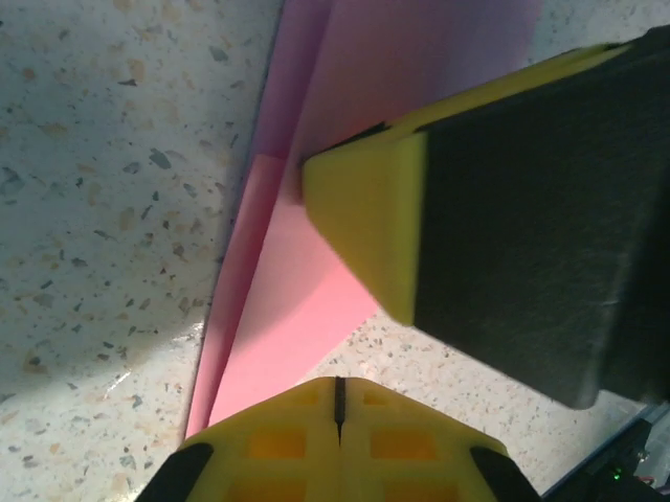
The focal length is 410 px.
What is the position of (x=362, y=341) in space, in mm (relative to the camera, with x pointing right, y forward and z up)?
(10, 143, -32)

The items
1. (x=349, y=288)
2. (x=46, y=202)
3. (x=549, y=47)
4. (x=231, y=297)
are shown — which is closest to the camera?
(x=46, y=202)

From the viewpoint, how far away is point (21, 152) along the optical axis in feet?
0.25

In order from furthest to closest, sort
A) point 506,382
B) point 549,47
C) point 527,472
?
point 527,472 > point 506,382 > point 549,47

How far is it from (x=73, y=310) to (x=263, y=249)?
0.149 feet

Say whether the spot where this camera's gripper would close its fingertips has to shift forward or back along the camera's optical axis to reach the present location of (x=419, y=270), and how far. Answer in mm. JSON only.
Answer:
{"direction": "back", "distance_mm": 24}

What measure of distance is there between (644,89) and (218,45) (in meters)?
0.08

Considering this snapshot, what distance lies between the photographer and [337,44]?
10.4 cm

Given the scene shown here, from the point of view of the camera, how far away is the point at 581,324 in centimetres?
6.1

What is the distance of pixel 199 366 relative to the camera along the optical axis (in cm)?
11.0

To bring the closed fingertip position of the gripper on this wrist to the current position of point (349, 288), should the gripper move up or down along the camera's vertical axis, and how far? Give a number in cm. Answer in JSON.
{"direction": "up", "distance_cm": 2.2}

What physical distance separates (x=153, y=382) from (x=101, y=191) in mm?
50

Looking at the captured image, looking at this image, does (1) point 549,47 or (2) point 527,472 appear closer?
(1) point 549,47

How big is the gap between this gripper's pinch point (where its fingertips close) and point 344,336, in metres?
0.04

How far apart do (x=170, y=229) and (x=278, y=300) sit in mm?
37

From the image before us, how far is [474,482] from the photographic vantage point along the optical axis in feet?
0.18

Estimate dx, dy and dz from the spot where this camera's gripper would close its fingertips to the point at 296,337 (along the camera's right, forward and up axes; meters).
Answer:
(-0.013, 0.033, 0.007)

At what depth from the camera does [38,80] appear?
0.241 feet

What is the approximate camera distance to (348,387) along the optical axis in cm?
8.3

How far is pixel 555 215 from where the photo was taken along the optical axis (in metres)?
0.06

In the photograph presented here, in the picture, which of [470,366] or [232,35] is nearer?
[232,35]

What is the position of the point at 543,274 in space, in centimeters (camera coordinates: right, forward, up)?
(3.1, 6.0, -0.4)

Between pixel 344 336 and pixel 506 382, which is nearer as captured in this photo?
pixel 344 336

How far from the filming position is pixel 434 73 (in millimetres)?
125

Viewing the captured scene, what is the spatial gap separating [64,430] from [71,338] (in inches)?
0.94

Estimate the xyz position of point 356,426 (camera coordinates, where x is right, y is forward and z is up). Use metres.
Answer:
(0.004, 0.068, -0.030)
